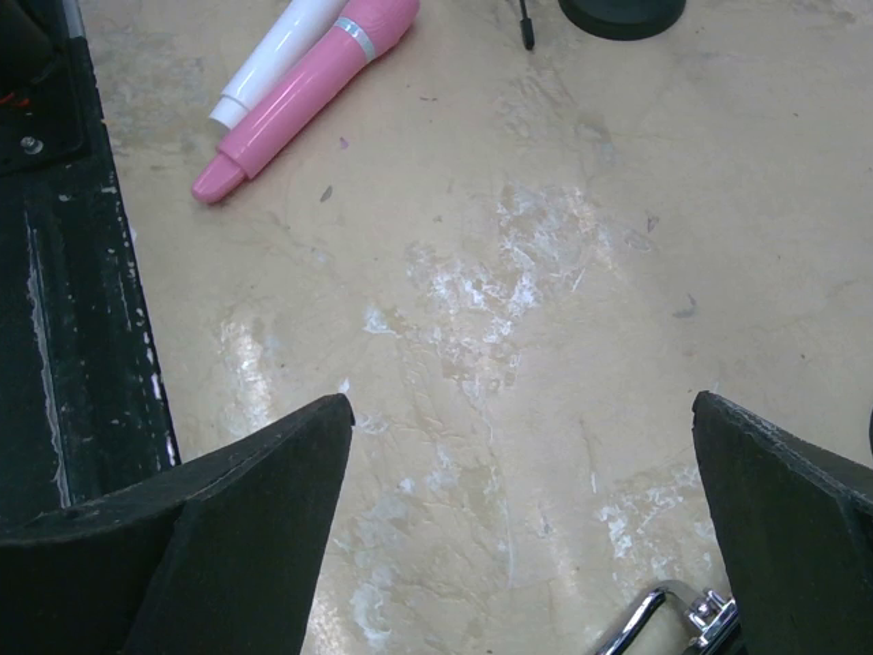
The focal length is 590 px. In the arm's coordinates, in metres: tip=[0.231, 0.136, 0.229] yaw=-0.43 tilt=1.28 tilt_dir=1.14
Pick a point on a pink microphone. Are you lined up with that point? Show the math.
Pink microphone: pixel (371, 26)
Where the gripper would land if it went straight down: (525, 549)
Offset right in the image: about -0.117 m
Offset up in the image: about 0.372 m
Image right, in the arm's axes = (cos(yaw), sin(yaw)) = (cos(-0.43), sin(-0.43)) = (0.909, -0.417)
Image up, in the arm's axes = (-sin(yaw), cos(yaw)) = (0.417, 0.909)
Move = offset right * image right + offset up * image up = -0.117 * (0.909, -0.417) + 0.372 * (0.417, 0.909) = (0.049, 0.387) m
Target = tip + move = (0.231, 0.136) + (0.049, 0.387) = (0.280, 0.523) m
Distance to move = sqrt(0.049^2 + 0.387^2) = 0.390 m
Lined up (within 0.02 m)? 0.390 >= 0.02, so no
